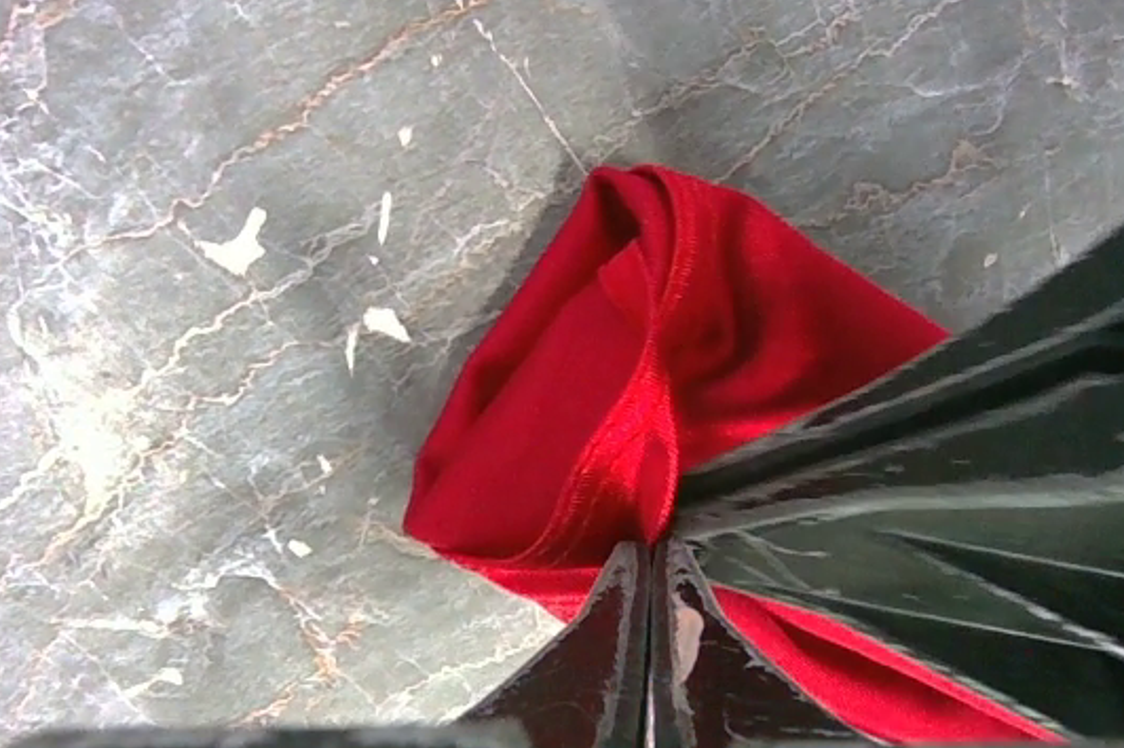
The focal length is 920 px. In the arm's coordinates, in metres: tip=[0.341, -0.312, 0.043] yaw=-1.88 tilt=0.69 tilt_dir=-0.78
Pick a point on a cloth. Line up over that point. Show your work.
Cloth: pixel (689, 328)
Going straight down, the gripper lands at: (597, 504)
Offset right in the picture ~ 0.012 m
Offset up in the picture ~ 0.037 m
Picture right, in the arm's axes = (cos(yaw), sin(yaw)) = (cos(-1.88), sin(-1.88)) = (-0.304, -0.953)
Picture up, in the arm's axes = (-sin(yaw), cos(yaw)) = (0.953, -0.304)
Move = offset right * picture right + offset up * picture up = 0.012 * (-0.304, -0.953) + 0.037 * (0.953, -0.304) = (0.032, -0.023) m
New position = tip + move = (0.341, -0.312) + (0.032, -0.023) = (0.373, -0.335) m
Length of the move = sqrt(0.032**2 + (-0.023)**2) = 0.039 m
Lined up to begin with (within 0.02 m)? 0.039 >= 0.02, so no
